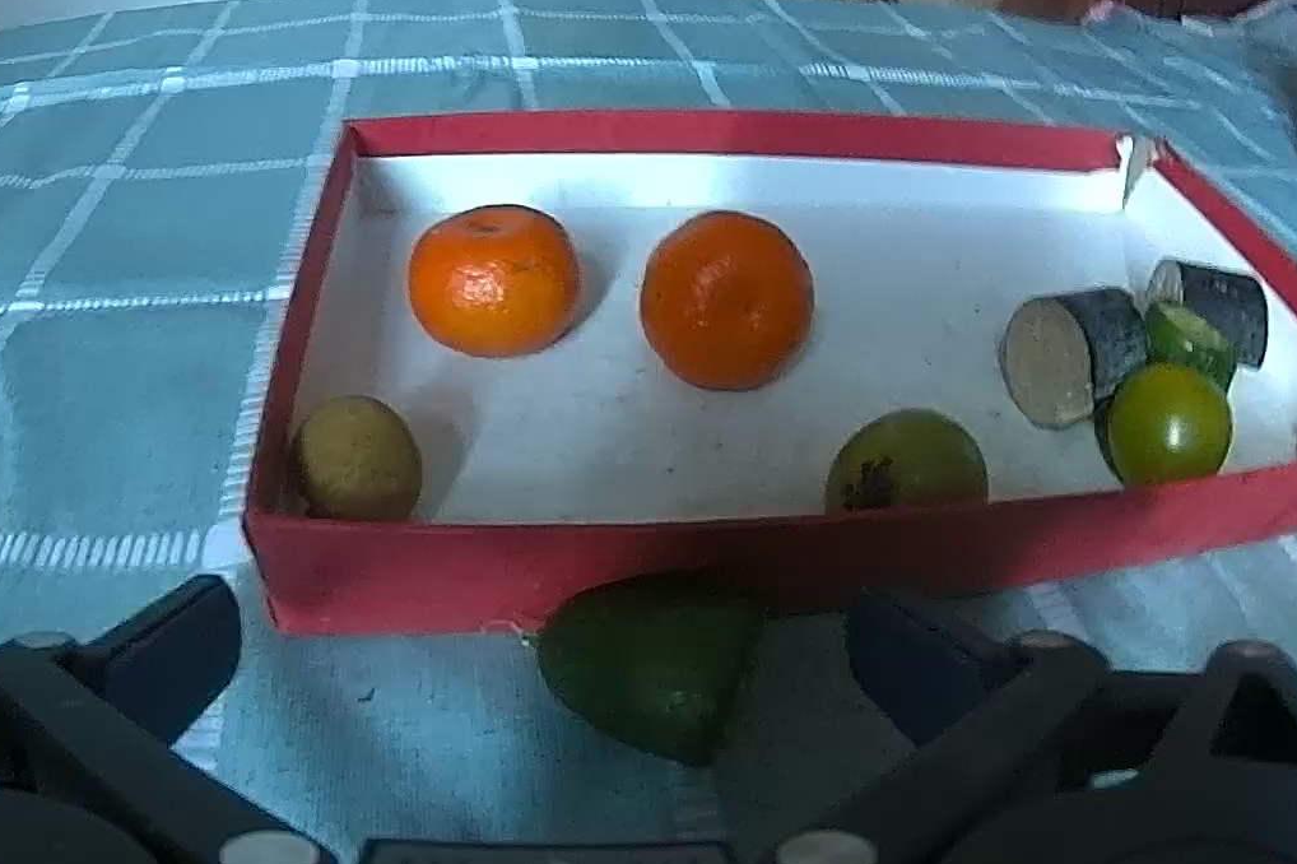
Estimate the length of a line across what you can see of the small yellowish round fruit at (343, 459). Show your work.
True size: about 2.5 cm
Endpoints: (293, 459), (421, 459)
Apparent size = 421 - 293 = 128 px
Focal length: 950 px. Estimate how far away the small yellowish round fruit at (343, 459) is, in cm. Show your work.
Depth = focal length * true size / apparent size = 950 * 2.5 / 128 = 18.6 cm
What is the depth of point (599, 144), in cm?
31.6
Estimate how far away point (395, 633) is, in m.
0.178
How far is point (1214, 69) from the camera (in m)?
0.594
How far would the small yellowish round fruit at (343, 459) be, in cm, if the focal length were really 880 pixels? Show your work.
Depth = focal length * true size / apparent size = 880 * 2.5 / 128 = 17.2 cm
